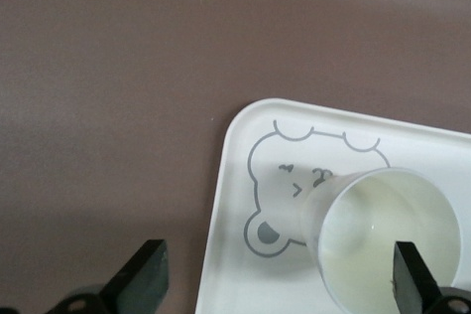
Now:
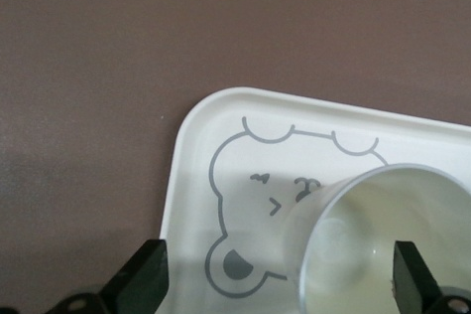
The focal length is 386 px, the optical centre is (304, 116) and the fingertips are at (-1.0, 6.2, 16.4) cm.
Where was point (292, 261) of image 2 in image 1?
[310, 233]
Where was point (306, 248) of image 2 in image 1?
[322, 223]
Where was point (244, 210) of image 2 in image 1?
[273, 192]
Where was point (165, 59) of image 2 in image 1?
[214, 73]
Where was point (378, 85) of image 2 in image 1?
[382, 96]
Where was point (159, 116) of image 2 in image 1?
[209, 118]
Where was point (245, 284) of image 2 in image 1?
[273, 247]
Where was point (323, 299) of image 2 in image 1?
[333, 261]
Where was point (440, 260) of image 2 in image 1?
[421, 235]
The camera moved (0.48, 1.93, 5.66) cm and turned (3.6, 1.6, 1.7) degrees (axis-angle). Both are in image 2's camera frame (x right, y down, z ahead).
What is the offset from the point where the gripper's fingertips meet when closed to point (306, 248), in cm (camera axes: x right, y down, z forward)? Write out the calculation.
Same point in image 1: (322, 223)
Lens distortion: small
Without the rotation = (322, 223) rotated by (-3.6, -1.6, -1.7) degrees = (315, 249)
Disparity in x = 315 - 306 = 9 px, too small to triangulate
Depth ≈ 15.3 cm
Right of the camera = (x - centre x) × depth / focal length = (306 - 304) × 15.3 / 386 = 0.1 cm
Down from the camera = (y - centre y) × depth / focal length = (248 - 116) × 15.3 / 386 = 5.2 cm
From the fingertips = (right, down, depth) - fingertips = (0.1, 5.2, 15.3) - (-1.0, 6.2, 16.4) = (1.1, -1.0, -1.1) cm
If I closed now, would that point be between the fingertips? maybe
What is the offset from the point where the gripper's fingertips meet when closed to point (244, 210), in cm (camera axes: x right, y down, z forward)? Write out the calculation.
Same point in image 1: (273, 192)
Lens distortion: small
Without the rotation = (273, 192) rotated by (-3.6, -1.6, -1.7) degrees = (264, 219)
Disparity in x = 264 - 244 = 20 px
Pixels from centre = 264 - 304 = -40 px
Depth = (focal length × move right - pixels from centre × move ahead) / disparity = (386 × 0.48 - (-40) × 5.66) / 20 = (185.28 - (-226.4)) / 20 = 411.68 / 20 = 20.6 cm
Right of the camera = (x - centre x) × depth / focal length = (244 - 304) × 20.6 / 386 = -3.2 cm
Down from the camera = (y - centre y) × depth / focal length = (210 - 116) × 20.6 / 386 = 5.0 cm
From the fingertips = (right, down, depth) - fingertips = (-3.2, 5.0, 20.6) - (-1.0, 6.2, 16.4) = (-2.2, -1.2, 4.2) cm
If I closed now, would that point be between the fingertips? no
